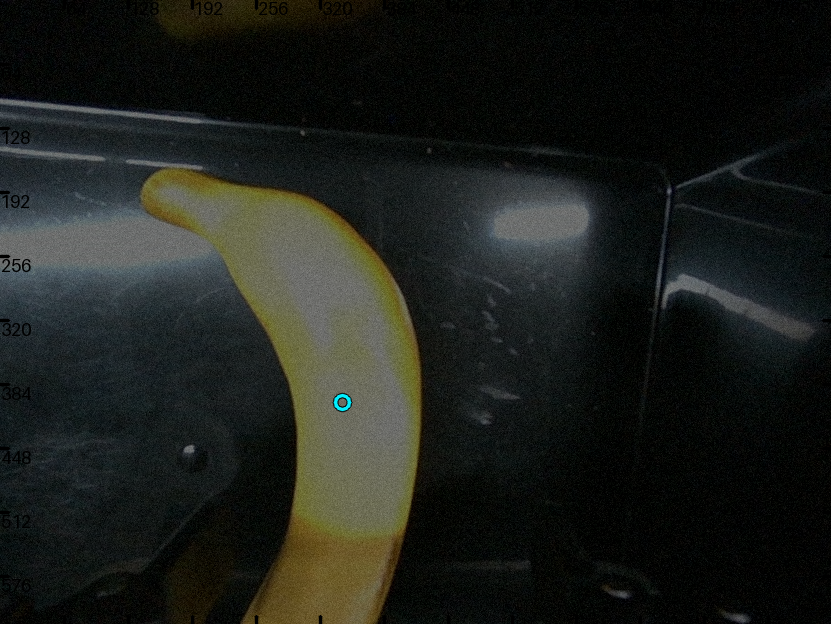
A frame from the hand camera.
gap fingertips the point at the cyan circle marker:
6 cm
